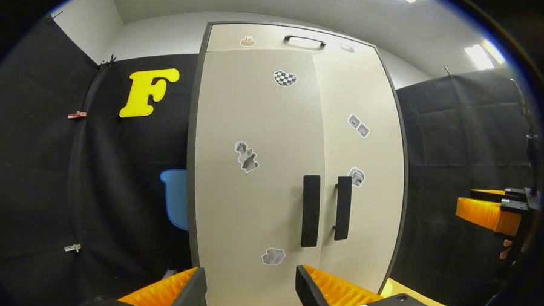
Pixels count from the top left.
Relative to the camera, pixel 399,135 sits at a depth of 19 in.
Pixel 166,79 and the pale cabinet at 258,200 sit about 37 in from each other.
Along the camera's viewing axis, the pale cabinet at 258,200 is 15 in out.
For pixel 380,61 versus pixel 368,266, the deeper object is pixel 380,61.
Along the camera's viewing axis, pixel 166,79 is 35 in out.
